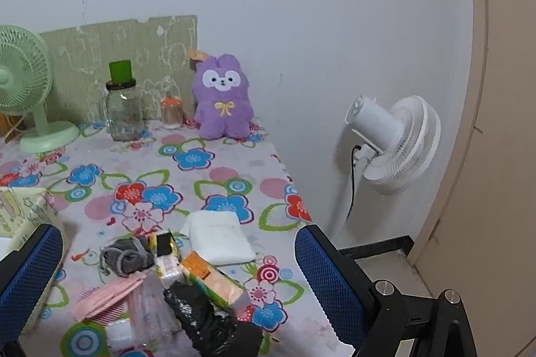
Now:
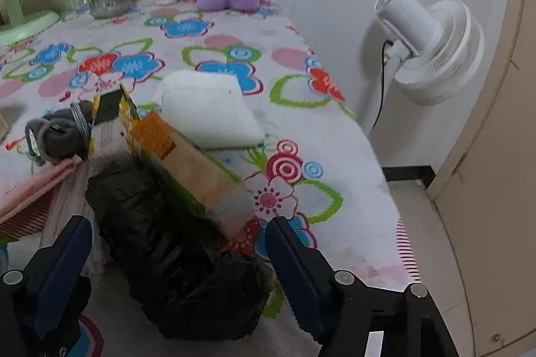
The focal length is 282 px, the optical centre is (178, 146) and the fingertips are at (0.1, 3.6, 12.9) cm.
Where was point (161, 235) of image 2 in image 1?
[207, 316]
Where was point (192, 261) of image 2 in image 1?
[223, 327]
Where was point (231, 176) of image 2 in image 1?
[236, 282]
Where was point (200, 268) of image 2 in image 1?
[228, 330]
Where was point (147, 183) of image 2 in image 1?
[197, 292]
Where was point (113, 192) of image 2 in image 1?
[182, 298]
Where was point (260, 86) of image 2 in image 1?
[252, 216]
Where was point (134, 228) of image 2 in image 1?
[195, 314]
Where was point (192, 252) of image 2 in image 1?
[223, 323]
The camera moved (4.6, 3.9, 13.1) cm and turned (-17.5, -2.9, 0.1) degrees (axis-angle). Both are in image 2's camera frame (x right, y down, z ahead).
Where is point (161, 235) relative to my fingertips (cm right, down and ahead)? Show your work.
Same point in image 1: (207, 316)
Lens distortion: too large to triangulate
Depth by eye ≈ 12.0 cm
Right of the camera = (x - centre x) * depth / focal length = (161 - 178) * 12.0 / 282 = -0.7 cm
Down from the camera = (y - centre y) * depth / focal length = (235 - 146) * 12.0 / 282 = 3.8 cm
Offset = (right, down, depth) - fingertips = (-0.7, 3.8, 12.0) - (0.1, 3.6, 12.9) = (-0.8, 0.2, -0.9) cm
Would the fingertips close on that exact spot? yes
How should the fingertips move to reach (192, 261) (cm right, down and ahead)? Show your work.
Same point in image 1: (223, 327)
Lens distortion: too large to triangulate
Depth by eye ≈ 11.2 cm
Right of the camera ≈ 0.6 cm
Down from the camera ≈ 4.9 cm
Offset = (right, down, depth) - fingertips = (0.6, 4.9, 11.2) - (0.1, 3.6, 12.9) = (0.5, 1.3, -1.7) cm
Would the fingertips close on that exact spot? yes
